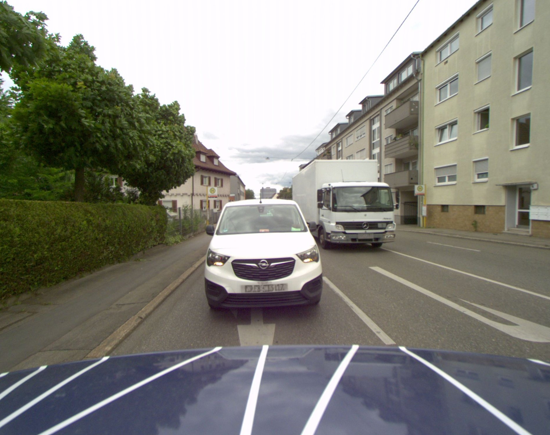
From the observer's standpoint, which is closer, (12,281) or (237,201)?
(12,281)

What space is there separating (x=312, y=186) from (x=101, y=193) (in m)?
9.00

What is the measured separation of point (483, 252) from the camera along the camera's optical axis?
9.95 metres

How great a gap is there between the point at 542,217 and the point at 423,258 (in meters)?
8.42

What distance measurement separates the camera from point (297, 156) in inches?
1192

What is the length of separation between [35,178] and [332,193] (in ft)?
36.7

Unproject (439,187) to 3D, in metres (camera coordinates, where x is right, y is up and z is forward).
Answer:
(11.71, 2.18, 19.43)

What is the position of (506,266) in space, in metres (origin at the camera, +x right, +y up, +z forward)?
(6.31, -1.34, 7.54)

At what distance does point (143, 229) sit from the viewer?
835cm

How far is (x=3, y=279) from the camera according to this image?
3.74 m

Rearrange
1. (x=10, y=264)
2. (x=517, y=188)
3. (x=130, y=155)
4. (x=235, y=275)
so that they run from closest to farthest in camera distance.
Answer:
1. (x=235, y=275)
2. (x=10, y=264)
3. (x=130, y=155)
4. (x=517, y=188)

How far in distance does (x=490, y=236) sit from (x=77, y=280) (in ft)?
59.3

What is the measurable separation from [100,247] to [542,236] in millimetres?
17507

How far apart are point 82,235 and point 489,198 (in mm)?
18858

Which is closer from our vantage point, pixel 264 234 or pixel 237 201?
pixel 264 234

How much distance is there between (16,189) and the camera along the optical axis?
8292 millimetres

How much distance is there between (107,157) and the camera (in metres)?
5.54

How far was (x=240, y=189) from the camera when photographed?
204ft

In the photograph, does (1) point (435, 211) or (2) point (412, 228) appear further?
(2) point (412, 228)

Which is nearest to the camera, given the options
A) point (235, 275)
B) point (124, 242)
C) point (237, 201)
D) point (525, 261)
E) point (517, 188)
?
point (235, 275)

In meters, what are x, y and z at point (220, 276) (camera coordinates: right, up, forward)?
(-0.71, -0.76, 3.41)

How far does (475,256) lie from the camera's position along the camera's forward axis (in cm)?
913

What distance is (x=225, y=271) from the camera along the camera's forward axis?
3712 millimetres
